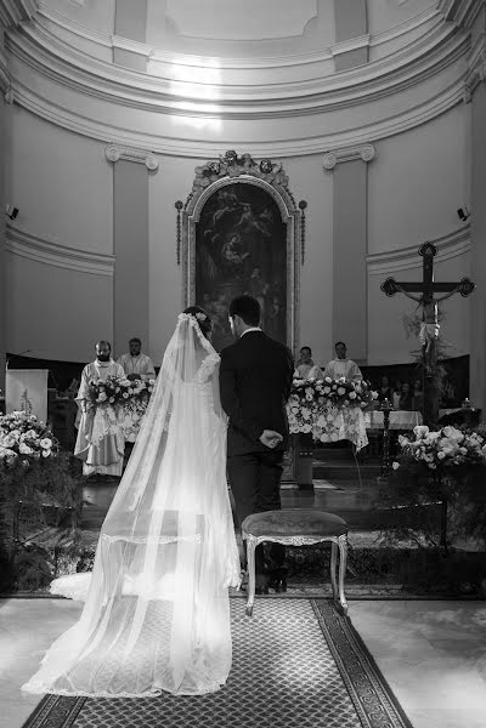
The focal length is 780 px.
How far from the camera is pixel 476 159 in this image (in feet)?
40.4

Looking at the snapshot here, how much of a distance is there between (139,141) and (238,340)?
11261 mm

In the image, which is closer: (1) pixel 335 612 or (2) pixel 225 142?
(1) pixel 335 612

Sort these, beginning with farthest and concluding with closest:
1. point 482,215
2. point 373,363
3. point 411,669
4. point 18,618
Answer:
point 373,363
point 482,215
point 18,618
point 411,669

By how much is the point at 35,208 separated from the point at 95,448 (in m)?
6.08

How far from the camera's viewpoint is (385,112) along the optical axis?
14742mm

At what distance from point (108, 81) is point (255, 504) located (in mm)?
11931

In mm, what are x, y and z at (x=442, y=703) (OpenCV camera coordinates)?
(846, 1438, 3291)

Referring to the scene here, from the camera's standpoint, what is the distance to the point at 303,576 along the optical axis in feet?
18.2

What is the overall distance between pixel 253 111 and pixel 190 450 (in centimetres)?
1261

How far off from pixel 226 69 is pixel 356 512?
38.1 ft

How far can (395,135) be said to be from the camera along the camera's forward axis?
47.9ft

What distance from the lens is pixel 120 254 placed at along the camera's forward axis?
1488 cm

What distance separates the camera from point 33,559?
5.24 m

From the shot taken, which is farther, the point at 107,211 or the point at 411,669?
the point at 107,211

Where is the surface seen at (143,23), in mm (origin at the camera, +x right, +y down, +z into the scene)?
(-1982, -6821, 15555)

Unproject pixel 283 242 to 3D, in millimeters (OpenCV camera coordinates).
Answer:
(788, -2363, 15039)

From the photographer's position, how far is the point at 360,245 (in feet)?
48.9

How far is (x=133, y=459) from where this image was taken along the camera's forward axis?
168 inches

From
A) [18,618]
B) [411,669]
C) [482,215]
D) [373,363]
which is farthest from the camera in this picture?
[373,363]

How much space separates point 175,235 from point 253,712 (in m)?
12.7

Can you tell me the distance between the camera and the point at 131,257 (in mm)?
14977
